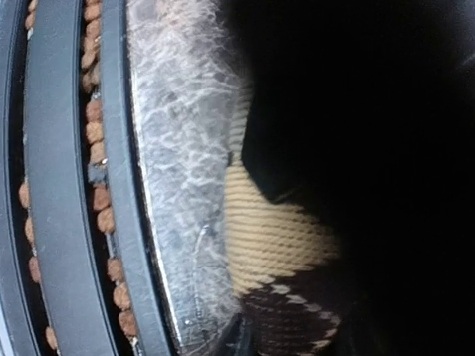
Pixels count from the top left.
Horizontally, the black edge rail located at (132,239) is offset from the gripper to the left.
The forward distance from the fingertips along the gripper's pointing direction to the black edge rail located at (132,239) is 0.02 m.
